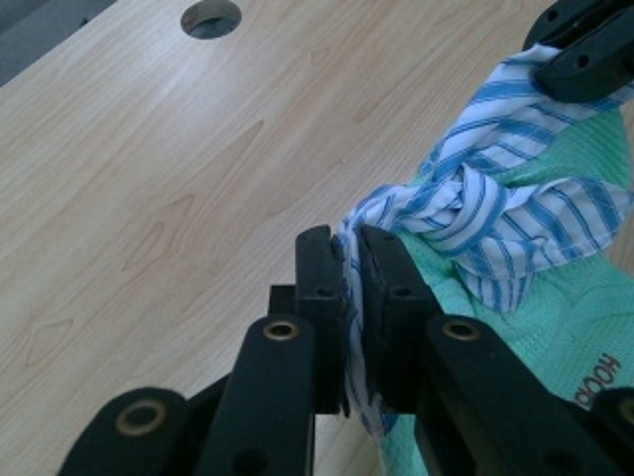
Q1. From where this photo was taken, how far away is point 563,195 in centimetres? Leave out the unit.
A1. 10.9

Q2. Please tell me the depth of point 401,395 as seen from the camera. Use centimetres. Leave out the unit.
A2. 7.8

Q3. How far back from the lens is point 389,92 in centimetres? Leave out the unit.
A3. 30.2

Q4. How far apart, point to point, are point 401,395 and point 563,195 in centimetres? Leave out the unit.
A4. 6.8

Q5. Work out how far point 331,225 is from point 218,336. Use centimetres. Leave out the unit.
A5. 9.0

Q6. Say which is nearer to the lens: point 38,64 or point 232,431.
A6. point 232,431

